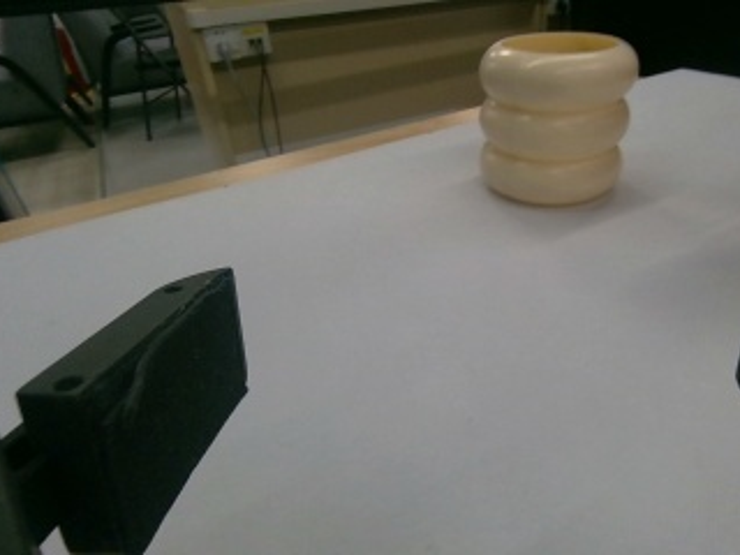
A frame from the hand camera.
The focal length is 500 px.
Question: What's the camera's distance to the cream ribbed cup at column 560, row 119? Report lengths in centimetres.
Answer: 31.2 cm

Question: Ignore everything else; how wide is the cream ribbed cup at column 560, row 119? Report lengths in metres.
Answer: 0.098 m

